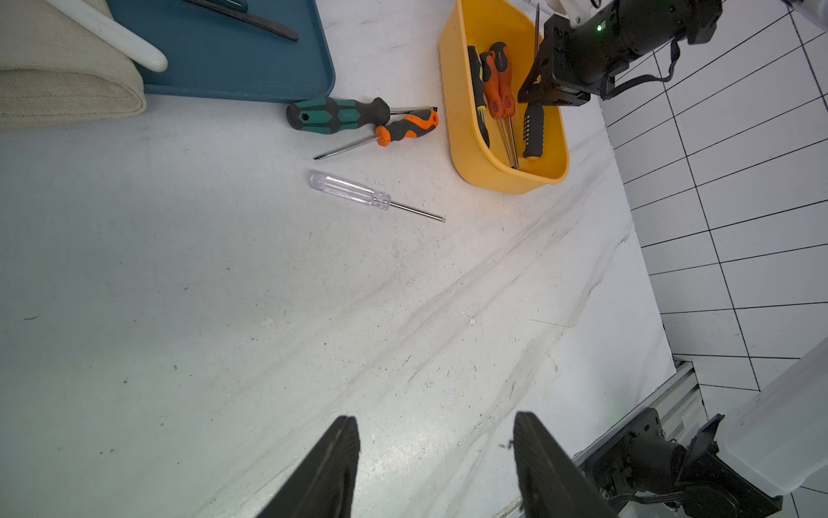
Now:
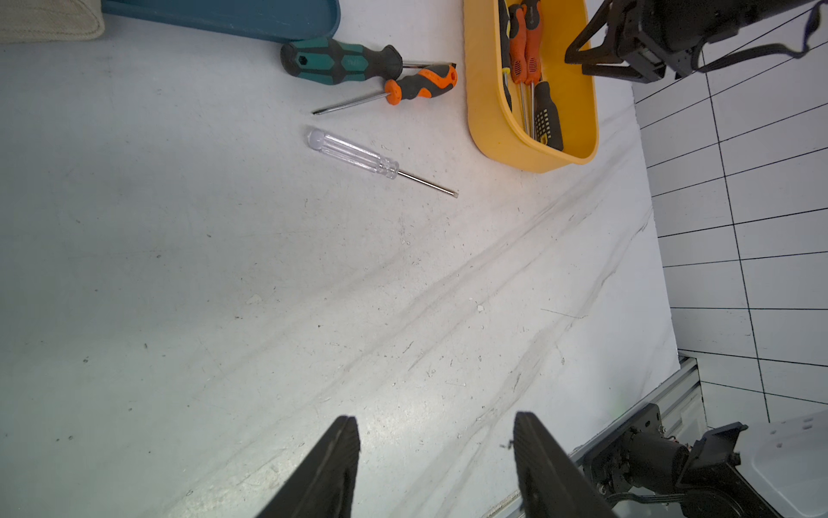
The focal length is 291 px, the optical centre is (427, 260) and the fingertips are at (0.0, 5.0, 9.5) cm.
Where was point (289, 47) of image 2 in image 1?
[293, 107]
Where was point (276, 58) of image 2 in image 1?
[282, 117]
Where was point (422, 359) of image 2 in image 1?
[420, 371]
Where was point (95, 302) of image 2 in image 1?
[133, 330]
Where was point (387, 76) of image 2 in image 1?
[377, 123]
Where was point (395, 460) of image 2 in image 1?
[399, 468]
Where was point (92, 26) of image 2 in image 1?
[137, 105]
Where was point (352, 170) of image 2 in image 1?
[350, 205]
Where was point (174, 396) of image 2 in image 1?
[200, 411]
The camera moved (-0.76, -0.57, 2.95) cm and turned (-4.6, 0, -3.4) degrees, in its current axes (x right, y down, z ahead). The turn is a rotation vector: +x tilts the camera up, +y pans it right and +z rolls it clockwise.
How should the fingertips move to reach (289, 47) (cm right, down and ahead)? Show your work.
Match in image 1: (293, 107)
Lens distortion: small, but non-square pixels can throw off triangulation
Estimated depth ≈ 20.9 cm
Right of the camera ≈ -10.0 cm
Down from the camera ≈ -14.3 cm
Offset = (right, down, depth) - fingertips = (-10.0, -14.3, 20.9) - (0.0, 5.0, 9.5) = (-10.0, -19.3, 11.4) cm
If I closed now, would that point be between the fingertips? no
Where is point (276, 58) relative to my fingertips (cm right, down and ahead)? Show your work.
Match in image 1: (282, 117)
Lens distortion: small, but non-square pixels can throw off triangulation
Estimated depth ≈ 22.3 cm
Right of the camera ≈ -11.7 cm
Down from the camera ≈ -14.5 cm
Offset = (right, down, depth) - fingertips = (-11.7, -14.5, 22.3) - (0.0, 5.0, 9.5) = (-11.7, -19.5, 12.8) cm
If I closed now, would that point be between the fingertips? no
